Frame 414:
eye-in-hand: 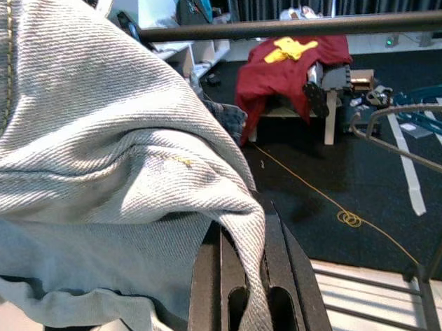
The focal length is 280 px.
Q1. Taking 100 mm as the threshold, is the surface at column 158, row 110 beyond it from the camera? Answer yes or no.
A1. no

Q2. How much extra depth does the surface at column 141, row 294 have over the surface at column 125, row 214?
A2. Around 49 mm, I think.

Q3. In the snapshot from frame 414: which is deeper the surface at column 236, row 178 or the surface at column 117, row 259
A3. I'd go with the surface at column 117, row 259.

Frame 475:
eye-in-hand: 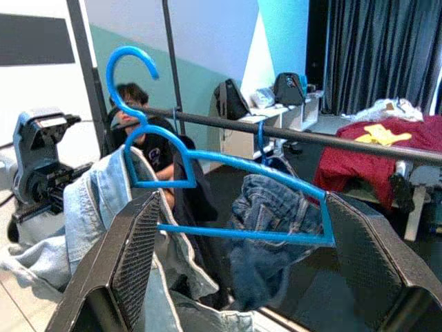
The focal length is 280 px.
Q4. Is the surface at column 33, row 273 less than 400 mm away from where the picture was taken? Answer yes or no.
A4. yes

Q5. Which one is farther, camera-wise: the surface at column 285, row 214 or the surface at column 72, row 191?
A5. The surface at column 285, row 214, by depth.

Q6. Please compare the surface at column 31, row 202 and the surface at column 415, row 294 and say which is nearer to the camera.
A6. The surface at column 415, row 294, it seems.

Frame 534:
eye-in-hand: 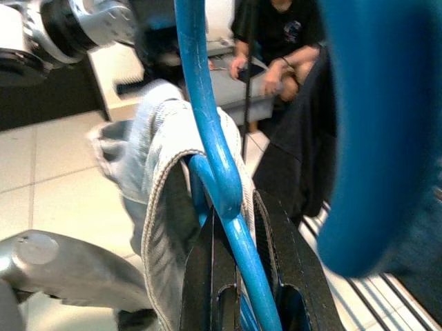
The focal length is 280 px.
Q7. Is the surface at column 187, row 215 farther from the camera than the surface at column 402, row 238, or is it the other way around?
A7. That would be the surface at column 187, row 215.

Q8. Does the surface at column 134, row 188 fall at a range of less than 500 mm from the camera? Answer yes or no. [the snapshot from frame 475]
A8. yes

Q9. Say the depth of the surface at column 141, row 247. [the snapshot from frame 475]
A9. It's about 85 mm away.

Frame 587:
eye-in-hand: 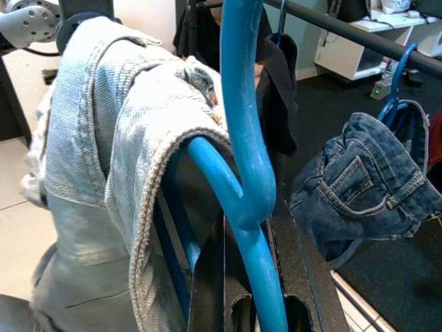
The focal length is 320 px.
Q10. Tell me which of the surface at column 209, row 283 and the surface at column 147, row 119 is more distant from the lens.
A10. It would be the surface at column 147, row 119.

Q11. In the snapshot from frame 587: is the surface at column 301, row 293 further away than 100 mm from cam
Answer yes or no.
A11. no

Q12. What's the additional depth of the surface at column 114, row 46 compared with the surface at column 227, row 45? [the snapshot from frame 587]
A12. Looks like 107 mm.

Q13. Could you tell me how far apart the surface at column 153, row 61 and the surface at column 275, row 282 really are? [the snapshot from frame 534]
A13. Just about 208 mm.

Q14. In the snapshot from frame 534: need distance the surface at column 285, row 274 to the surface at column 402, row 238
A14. 29 mm

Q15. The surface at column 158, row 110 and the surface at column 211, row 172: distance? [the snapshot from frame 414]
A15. They're about 24 mm apart.

